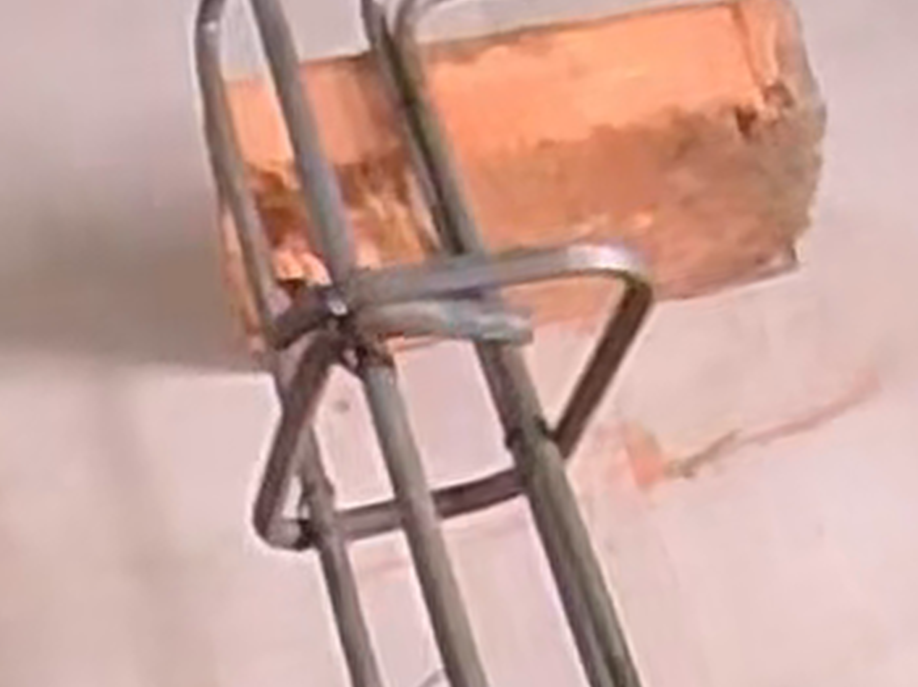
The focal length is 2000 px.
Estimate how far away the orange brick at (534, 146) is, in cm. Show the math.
Edge pixels: (255, 210), (827, 120)
Physical size ≈ 18.7 cm
Size in the image = √((827 − 255)² + (210 − 120)²) = 579 px
Depth = focal length × physical size / size in the image = 2000 × 18.7 / 579 = 64.6 cm
